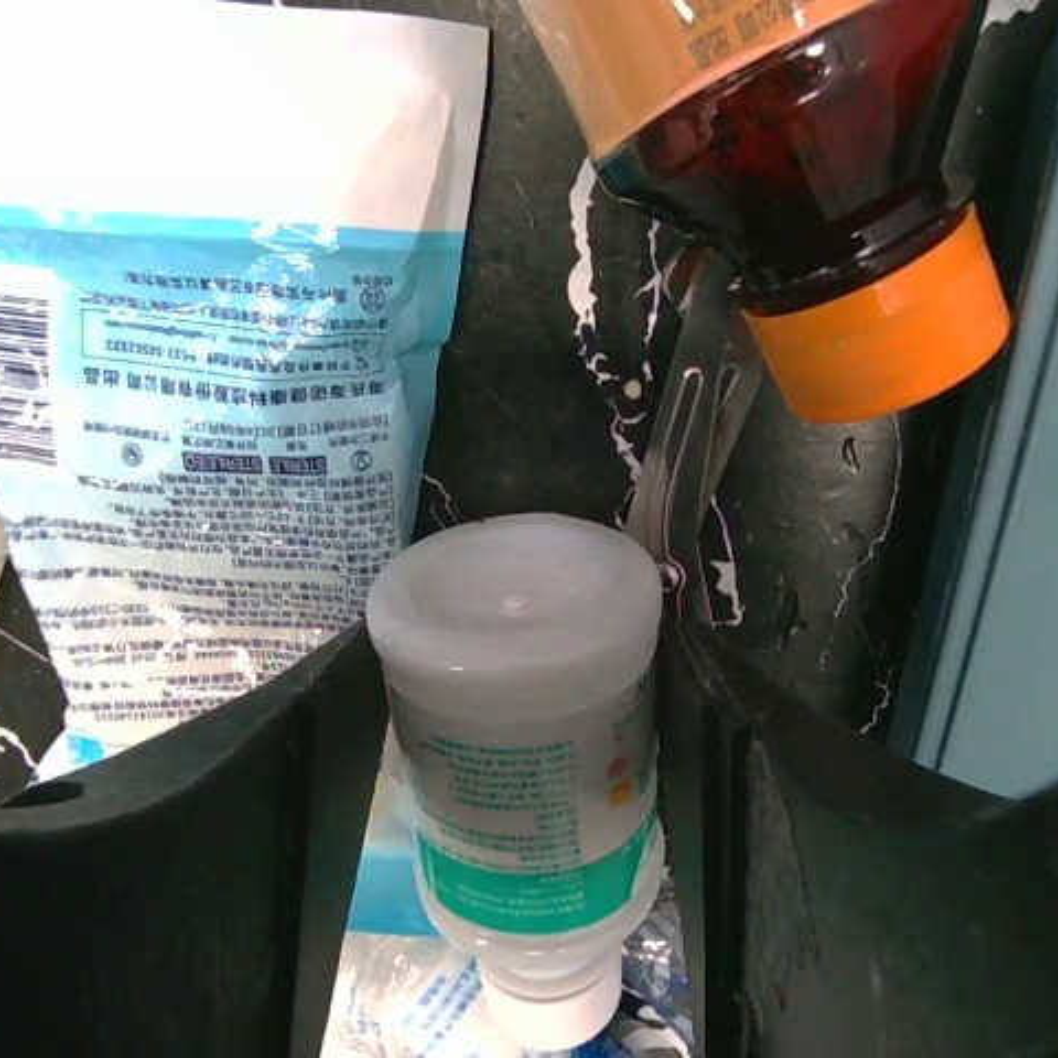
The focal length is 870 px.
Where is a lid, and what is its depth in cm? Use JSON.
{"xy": [869, 353], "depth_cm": 9.9}
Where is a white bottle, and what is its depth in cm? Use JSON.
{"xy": [512, 627], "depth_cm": 12.1}
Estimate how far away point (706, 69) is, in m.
0.081
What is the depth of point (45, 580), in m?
0.146
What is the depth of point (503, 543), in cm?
13.8
